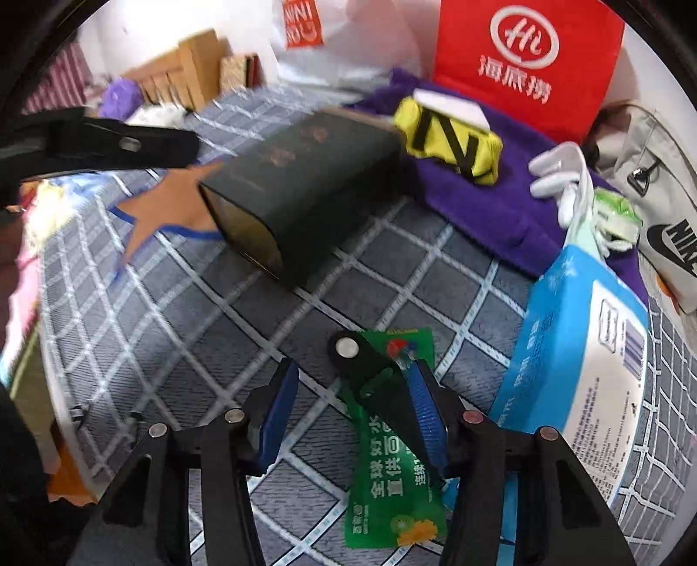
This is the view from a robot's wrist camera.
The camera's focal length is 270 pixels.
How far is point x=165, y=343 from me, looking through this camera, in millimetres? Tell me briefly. Looking through the camera, point x=165, y=343 is about 142 millimetres away.
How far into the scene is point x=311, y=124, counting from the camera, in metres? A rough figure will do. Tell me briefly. The distance from the camera to point x=311, y=124 is 0.15 metres.
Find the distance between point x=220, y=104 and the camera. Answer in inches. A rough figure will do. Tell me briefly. Point x=220, y=104 sits 12 inches from the camera.
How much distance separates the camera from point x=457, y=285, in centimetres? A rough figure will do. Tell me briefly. The camera is separated from point x=457, y=285 by 17 centimetres.
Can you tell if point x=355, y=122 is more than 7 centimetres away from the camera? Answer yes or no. Yes
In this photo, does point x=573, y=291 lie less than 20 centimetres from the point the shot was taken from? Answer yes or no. Yes
